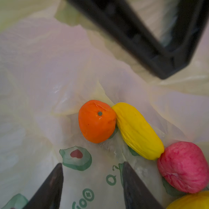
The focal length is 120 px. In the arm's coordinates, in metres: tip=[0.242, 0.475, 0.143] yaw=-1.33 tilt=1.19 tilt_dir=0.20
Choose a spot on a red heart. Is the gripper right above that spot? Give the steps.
Red heart: at (76, 153)
Going straight down, the gripper lands at: (83, 190)
Error right in the image ≈ -0.015 m
Error up in the image ≈ 0.054 m
Image right, in the arm's axes = (cos(yaw), sin(yaw)) = (cos(-1.33), sin(-1.33)) = (0.238, -0.971)
Image up, in the arm's axes = (-sin(yaw), cos(yaw)) = (0.971, 0.238)
Move = error right × image right + error up × image up = -0.015 × (0.238, -0.971) + 0.054 × (0.971, 0.238) = (0.049, 0.027) m
New position = tip + move = (0.242, 0.475) + (0.049, 0.027) = (0.291, 0.502) m
Length of the move = √(0.049² + 0.027²) = 0.056 m
Lined up (within 0.02 m)? 0.056 ≥ 0.02, so no
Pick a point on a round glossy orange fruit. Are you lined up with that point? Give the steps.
Round glossy orange fruit: at (96, 121)
Going straight down, the gripper lands at: (83, 190)
Error right in the image ≈ 0.018 m
Error up in the image ≈ 0.084 m
Image right, in the arm's axes = (cos(yaw), sin(yaw)) = (cos(-1.33), sin(-1.33)) = (0.238, -0.971)
Image up, in the arm's axes = (-sin(yaw), cos(yaw)) = (0.971, 0.238)
Move = error right × image right + error up × image up = 0.018 × (0.238, -0.971) + 0.084 × (0.971, 0.238) = (0.086, 0.003) m
New position = tip + move = (0.242, 0.475) + (0.086, 0.003) = (0.328, 0.478) m
Length of the move = √(0.086² + 0.003²) = 0.086 m
Lined up (within 0.02 m)? 0.086 ≥ 0.02, so no
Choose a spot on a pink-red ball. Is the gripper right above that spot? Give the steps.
Pink-red ball: at (183, 167)
Going straight down, the gripper lands at: (83, 190)
Error right in the image ≈ 0.142 m
Error up in the image ≈ 0.020 m
Image right, in the arm's axes = (cos(yaw), sin(yaw)) = (cos(-1.33), sin(-1.33)) = (0.238, -0.971)
Image up, in the arm's axes = (-sin(yaw), cos(yaw)) = (0.971, 0.238)
Move = error right × image right + error up × image up = 0.142 × (0.238, -0.971) + 0.020 × (0.971, 0.238) = (0.053, -0.133) m
New position = tip + move = (0.242, 0.475) + (0.053, -0.133) = (0.295, 0.342) m
Length of the move = √(0.053² + (-0.133)²) = 0.143 m
Lined up (within 0.02 m)? 0.143 ≥ 0.02, so no
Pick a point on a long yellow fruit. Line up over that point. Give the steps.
Long yellow fruit: at (138, 130)
Going straight down, the gripper lands at: (83, 190)
Error right in the image ≈ 0.094 m
Error up in the image ≈ 0.078 m
Image right, in the arm's axes = (cos(yaw), sin(yaw)) = (cos(-1.33), sin(-1.33)) = (0.238, -0.971)
Image up, in the arm's axes = (-sin(yaw), cos(yaw)) = (0.971, 0.238)
Move = error right × image right + error up × image up = 0.094 × (0.238, -0.971) + 0.078 × (0.971, 0.238) = (0.098, -0.073) m
New position = tip + move = (0.242, 0.475) + (0.098, -0.073) = (0.340, 0.402) m
Length of the move = √(0.098² + (-0.073)²) = 0.122 m
Lined up before moving (within 0.02 m)? 0.122 ≥ 0.02, so no
